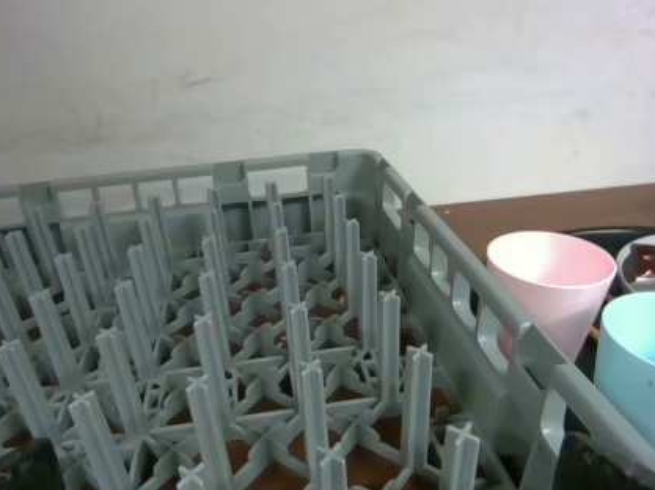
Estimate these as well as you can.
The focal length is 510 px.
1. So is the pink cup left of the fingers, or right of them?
Right, as far as I can tell.
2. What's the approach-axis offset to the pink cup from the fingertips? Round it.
10 in forward.
